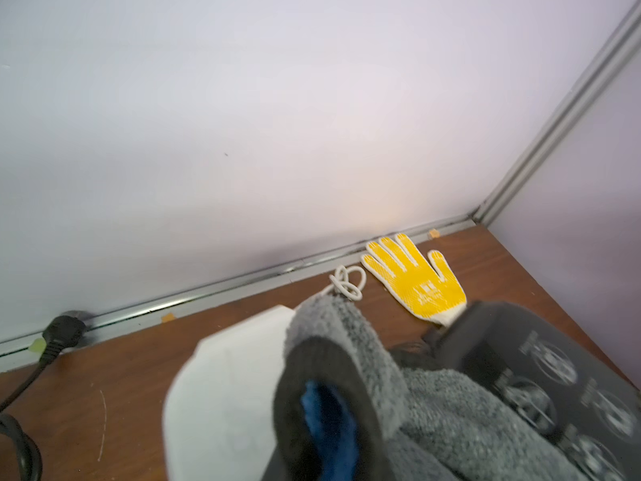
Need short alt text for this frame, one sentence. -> A wrist-camera view of a brown tabletop against a pale wall, with grey fabric in front and several items behind it.
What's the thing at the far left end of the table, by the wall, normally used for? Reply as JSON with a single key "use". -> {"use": "connecting an electrical device to a mains power socket"}
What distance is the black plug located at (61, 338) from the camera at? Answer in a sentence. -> Its depth is about 32.3 centimeters.
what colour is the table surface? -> The table surface is brown.
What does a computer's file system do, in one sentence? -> A file system organises how data is stored, named and retrieved on a storage device.
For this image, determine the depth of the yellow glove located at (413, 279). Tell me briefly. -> Around 44.9 centimeters.
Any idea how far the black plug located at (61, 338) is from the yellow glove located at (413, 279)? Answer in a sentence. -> It's about 48.8 centimeters.
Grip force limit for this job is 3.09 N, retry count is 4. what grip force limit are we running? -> 3.09 N
